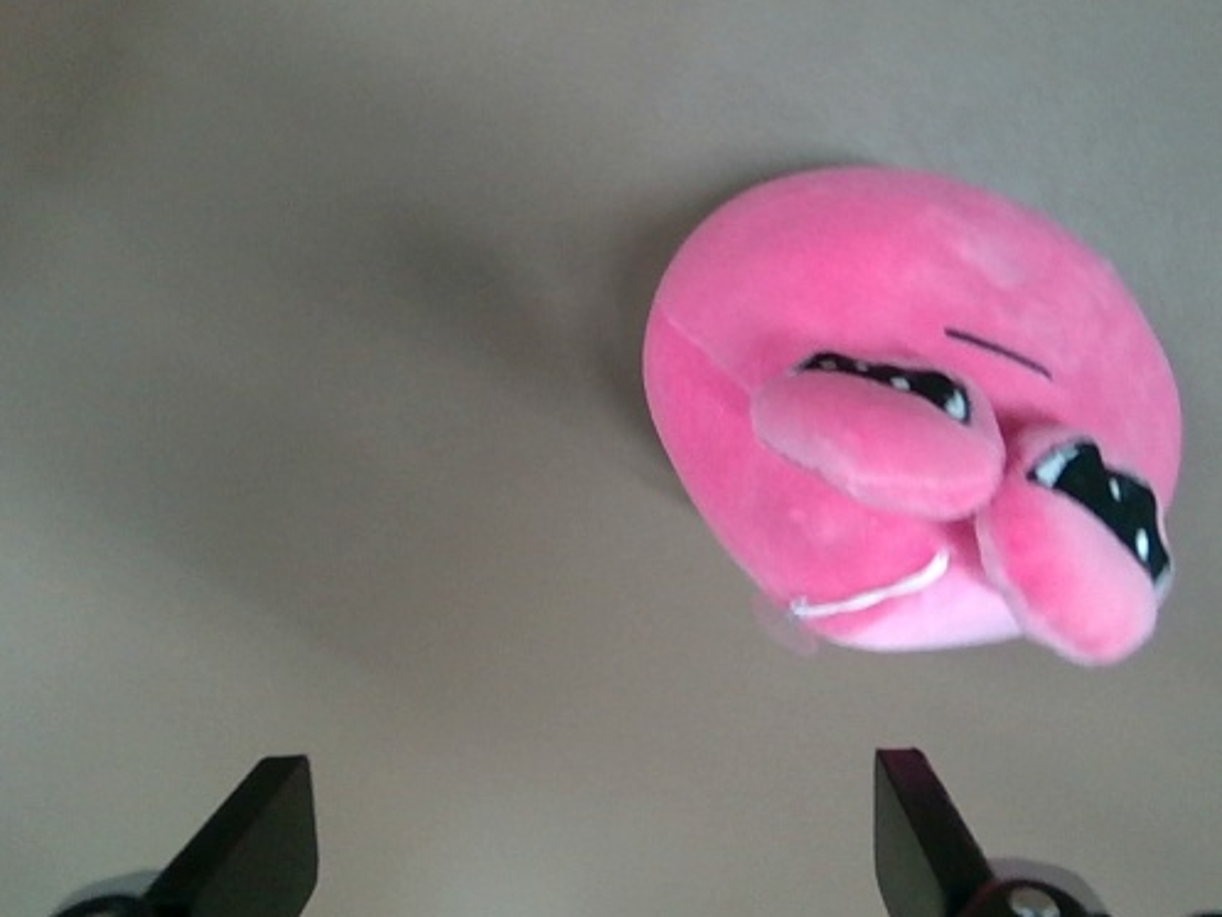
Question: Let's figure out how wide the hot-pink toy is. (Unit: millimeters) Just the number.
Answer: 175

Question: Could you estimate how far the hot-pink toy is from the camera, in millimeters? Just the number.
Answer: 221

